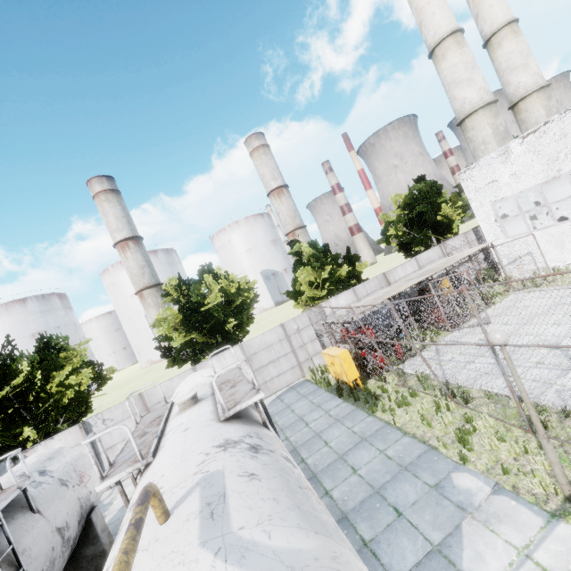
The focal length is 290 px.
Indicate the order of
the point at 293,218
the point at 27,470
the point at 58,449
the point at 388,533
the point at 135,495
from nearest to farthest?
1. the point at 135,495
2. the point at 388,533
3. the point at 27,470
4. the point at 58,449
5. the point at 293,218

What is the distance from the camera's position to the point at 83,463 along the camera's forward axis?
32.7 ft

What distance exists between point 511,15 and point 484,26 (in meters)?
1.94

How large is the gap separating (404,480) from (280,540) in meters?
6.27

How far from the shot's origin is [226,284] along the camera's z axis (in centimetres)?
2067

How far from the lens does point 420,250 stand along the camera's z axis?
26188 millimetres

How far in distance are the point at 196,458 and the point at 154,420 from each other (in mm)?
4061

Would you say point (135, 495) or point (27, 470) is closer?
point (135, 495)

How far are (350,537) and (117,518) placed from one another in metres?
10.5

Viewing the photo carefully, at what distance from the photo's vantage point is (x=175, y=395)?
10047 millimetres

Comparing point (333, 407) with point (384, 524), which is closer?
point (384, 524)

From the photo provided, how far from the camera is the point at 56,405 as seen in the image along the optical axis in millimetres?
14859

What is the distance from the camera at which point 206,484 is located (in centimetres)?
347

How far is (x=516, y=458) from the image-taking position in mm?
6625

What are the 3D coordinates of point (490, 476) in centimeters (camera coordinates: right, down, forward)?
(463, 433, 646)

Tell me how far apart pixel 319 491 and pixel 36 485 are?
8023 mm

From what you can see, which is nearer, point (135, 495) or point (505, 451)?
point (135, 495)

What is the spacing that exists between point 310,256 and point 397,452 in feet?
50.5

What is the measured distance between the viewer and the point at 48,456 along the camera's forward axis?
961 centimetres

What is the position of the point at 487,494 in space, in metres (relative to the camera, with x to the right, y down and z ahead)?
(4.30, 4.45, 6.08)

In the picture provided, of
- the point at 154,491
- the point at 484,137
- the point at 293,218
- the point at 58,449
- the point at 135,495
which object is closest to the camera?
the point at 154,491

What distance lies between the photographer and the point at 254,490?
3297mm

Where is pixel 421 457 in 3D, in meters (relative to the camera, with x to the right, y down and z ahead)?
(3.75, 4.73, 7.87)
